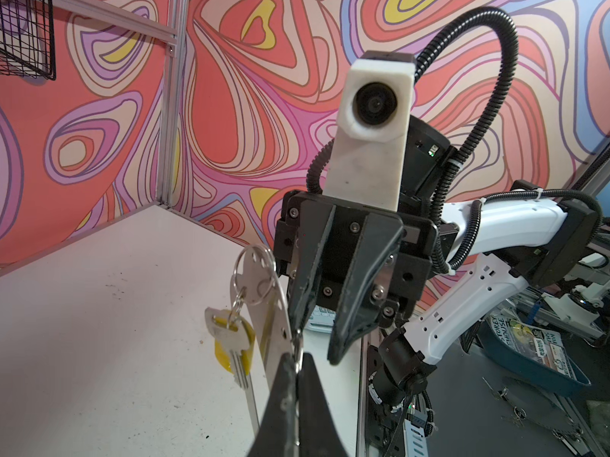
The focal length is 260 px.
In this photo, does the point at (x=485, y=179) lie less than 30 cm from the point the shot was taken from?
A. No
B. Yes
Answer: A.
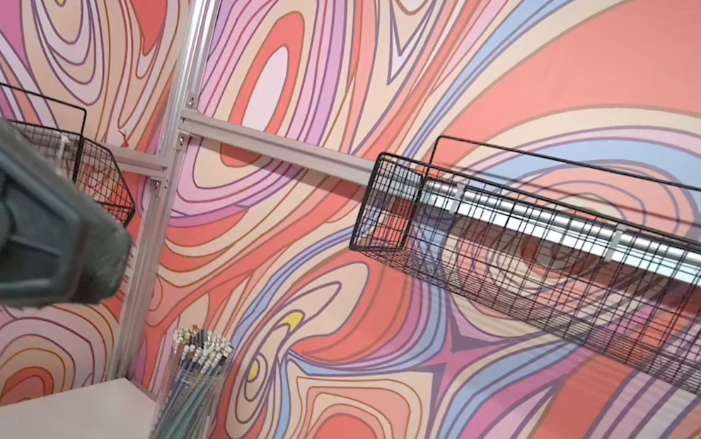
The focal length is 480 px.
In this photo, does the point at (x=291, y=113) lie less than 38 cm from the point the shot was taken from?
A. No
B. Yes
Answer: A.
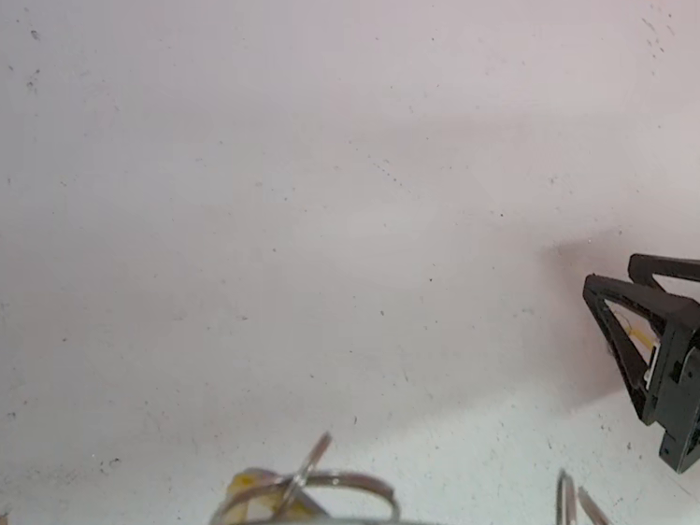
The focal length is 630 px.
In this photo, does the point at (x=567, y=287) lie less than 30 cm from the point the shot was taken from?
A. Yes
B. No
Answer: B.
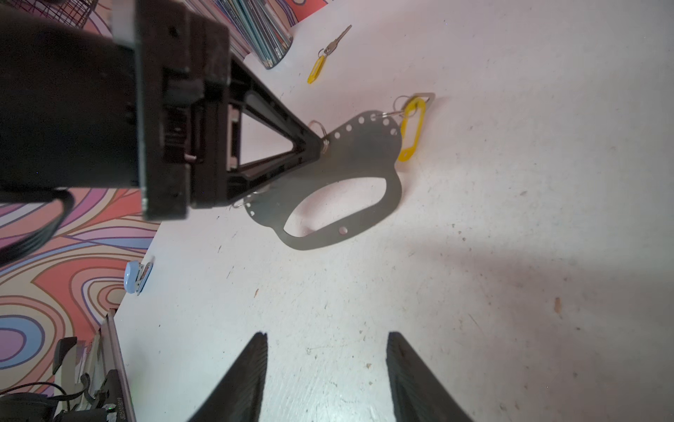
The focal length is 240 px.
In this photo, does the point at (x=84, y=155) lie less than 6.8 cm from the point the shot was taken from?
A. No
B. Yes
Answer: A.
